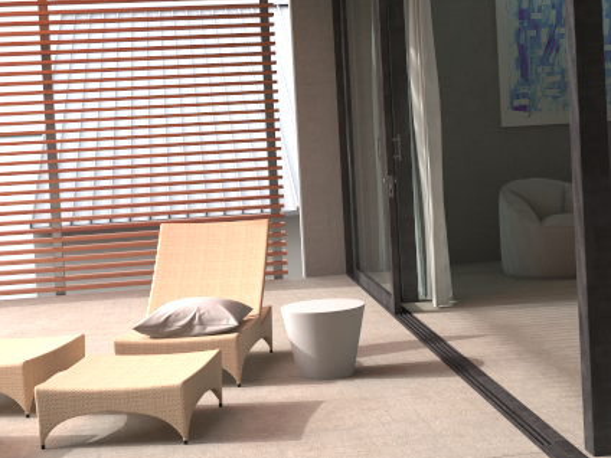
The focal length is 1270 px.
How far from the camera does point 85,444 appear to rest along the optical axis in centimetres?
611

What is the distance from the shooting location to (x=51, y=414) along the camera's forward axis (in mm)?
6040

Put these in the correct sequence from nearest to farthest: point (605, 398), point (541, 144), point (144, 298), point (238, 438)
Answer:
point (605, 398)
point (238, 438)
point (144, 298)
point (541, 144)

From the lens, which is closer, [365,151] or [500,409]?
[500,409]

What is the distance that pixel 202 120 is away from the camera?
16343 millimetres

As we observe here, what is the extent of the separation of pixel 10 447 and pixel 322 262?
5.59 metres

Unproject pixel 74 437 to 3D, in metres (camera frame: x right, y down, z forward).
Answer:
(-1.09, 0.99, 6.27)

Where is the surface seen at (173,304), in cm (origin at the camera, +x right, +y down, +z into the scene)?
(-74, 42, 733)

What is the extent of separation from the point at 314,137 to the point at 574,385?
17.5 ft

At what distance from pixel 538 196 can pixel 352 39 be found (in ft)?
6.80

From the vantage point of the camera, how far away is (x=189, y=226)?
8.16 metres

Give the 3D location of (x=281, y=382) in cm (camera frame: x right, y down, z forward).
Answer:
(-13, 85, 716)

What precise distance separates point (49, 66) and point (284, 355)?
4.43m

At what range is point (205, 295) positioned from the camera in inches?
310

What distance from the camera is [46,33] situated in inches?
439

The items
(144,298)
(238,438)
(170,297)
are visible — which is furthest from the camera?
(144,298)

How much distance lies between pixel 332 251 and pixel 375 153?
82.9 inches

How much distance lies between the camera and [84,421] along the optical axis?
6579 mm

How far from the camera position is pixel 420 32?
916 centimetres

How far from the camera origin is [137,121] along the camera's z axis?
1631 centimetres

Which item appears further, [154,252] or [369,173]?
[154,252]

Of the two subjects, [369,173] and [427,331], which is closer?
[427,331]

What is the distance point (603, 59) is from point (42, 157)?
36.9 feet
